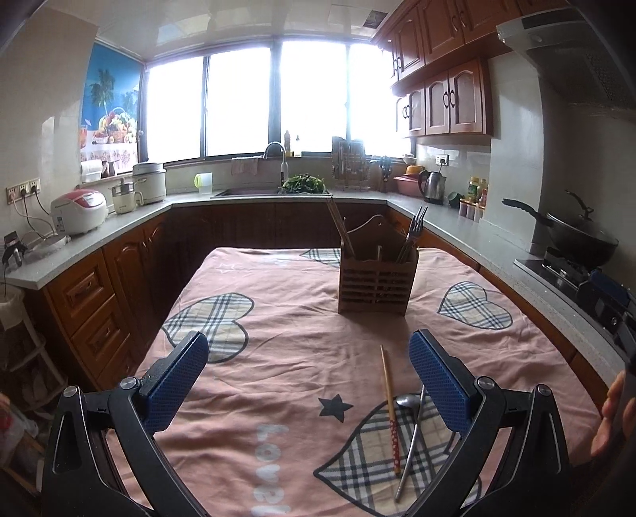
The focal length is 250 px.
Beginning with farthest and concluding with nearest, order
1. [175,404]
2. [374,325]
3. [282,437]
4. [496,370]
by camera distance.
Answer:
[374,325] > [496,370] > [282,437] > [175,404]

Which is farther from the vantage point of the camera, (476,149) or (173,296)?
(173,296)

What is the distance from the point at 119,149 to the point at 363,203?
209.0 cm

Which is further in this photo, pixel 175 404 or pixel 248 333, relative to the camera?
pixel 248 333

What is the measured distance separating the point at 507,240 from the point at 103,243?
1.743 metres

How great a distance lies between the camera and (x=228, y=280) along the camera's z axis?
1.919 feet

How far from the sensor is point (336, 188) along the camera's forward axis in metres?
1.833

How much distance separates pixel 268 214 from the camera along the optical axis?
150.3 centimetres

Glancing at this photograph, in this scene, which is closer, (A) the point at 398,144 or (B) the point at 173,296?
(B) the point at 173,296

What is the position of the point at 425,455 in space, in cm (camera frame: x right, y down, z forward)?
(14.0, 22.8, 19.5)

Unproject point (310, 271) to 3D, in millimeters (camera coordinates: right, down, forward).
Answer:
(11, 26, 648)

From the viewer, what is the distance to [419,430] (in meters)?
0.229

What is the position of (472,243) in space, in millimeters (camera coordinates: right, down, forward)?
(594, -62, 733)

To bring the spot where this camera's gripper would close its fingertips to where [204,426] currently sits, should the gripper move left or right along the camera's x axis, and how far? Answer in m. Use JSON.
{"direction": "left", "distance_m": 0.124}

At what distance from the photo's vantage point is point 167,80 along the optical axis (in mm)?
1645

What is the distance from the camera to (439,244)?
3.000 feet

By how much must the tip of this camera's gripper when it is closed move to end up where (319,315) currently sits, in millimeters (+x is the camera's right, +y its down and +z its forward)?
(27, 72, 338)

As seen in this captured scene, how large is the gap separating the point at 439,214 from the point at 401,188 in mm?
713

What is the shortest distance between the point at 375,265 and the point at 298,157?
1.688 meters

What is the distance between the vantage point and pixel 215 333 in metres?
0.397

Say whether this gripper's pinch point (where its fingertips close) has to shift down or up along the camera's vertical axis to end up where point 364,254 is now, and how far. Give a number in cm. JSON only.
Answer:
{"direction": "up", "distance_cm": 4.8}

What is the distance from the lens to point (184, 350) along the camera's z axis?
88mm

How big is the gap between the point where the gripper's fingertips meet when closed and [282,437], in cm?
20.2

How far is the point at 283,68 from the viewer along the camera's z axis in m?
1.737

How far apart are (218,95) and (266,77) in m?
0.471

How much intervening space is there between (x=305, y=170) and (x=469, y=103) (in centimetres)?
135.1

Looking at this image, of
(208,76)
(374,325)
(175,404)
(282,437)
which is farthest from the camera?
(208,76)
